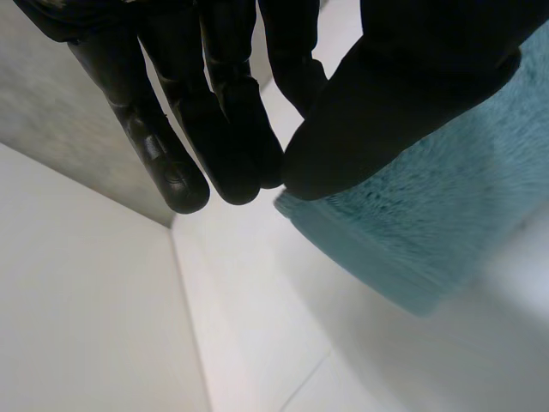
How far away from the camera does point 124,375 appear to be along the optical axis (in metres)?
0.34

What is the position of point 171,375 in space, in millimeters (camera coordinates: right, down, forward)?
(-116, 185, 371)

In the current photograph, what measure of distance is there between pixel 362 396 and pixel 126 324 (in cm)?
28.9

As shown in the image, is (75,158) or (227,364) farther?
(75,158)

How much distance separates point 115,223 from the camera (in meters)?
0.60

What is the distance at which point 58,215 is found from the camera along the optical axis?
508 mm

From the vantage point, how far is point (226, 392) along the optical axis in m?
0.35

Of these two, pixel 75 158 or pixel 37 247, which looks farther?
pixel 75 158

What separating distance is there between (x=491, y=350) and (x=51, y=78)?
71.0 centimetres

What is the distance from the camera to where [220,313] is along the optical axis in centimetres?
43.0

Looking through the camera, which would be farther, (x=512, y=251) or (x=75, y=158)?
(x=75, y=158)

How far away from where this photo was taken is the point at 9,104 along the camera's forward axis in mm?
570

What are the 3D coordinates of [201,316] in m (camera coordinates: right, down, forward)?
(-0.102, 0.148, 0.464)

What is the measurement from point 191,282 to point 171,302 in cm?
4.8

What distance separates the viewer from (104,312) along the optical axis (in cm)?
39.4

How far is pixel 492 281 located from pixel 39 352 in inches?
14.63

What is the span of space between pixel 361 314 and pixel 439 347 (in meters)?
0.07

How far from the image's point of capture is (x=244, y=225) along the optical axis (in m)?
0.49

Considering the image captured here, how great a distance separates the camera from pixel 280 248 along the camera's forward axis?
0.40 m

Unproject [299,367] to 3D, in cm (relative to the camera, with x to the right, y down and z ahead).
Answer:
(2.2, 14.1, 29.8)

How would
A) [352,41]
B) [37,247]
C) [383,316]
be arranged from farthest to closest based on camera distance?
[352,41]
[37,247]
[383,316]

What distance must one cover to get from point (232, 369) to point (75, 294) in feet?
0.66

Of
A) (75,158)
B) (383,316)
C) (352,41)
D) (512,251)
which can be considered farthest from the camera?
(75,158)
